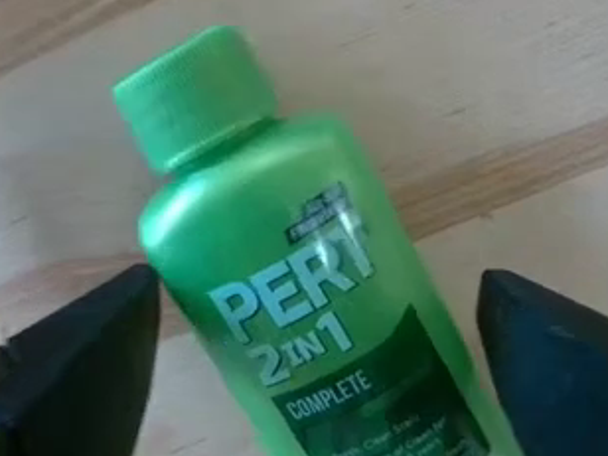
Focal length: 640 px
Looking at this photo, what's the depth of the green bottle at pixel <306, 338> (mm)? Close to 92 mm.
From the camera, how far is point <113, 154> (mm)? Around 110 mm.
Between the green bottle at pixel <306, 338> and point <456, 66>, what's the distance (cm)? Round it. The distance is about 5 cm.
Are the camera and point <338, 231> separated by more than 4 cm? Yes.
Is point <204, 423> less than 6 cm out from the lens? No.
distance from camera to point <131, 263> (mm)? I'd say 115 mm.
